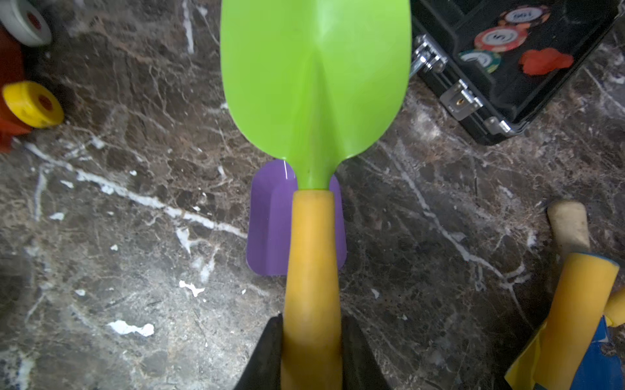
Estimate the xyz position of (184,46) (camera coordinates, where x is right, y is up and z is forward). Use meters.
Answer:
(-0.109, 0.126, 0.191)

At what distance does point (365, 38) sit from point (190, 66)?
172mm

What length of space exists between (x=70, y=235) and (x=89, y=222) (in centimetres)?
1.4

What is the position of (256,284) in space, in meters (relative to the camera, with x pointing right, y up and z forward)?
(-0.041, -0.061, 0.170)

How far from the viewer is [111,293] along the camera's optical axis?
15.7cm

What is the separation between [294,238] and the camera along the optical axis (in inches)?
3.24

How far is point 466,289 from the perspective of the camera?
0.191m

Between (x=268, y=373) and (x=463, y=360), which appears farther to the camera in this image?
(x=463, y=360)

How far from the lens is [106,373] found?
14.9 cm

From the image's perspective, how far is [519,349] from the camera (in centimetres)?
18.9

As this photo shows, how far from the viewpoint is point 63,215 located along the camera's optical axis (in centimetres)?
16.0

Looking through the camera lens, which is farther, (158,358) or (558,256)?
(558,256)

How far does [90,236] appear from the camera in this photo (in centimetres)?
16.0

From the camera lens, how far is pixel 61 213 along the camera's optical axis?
0.160 metres

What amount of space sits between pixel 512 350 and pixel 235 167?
279 millimetres

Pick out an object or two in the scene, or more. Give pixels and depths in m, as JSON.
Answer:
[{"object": "trowel", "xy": [314, 84], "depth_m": 0.085}, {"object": "table", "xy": [135, 236], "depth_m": 0.164}]

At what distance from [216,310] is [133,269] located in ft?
0.219

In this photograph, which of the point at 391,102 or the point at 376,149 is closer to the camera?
the point at 391,102
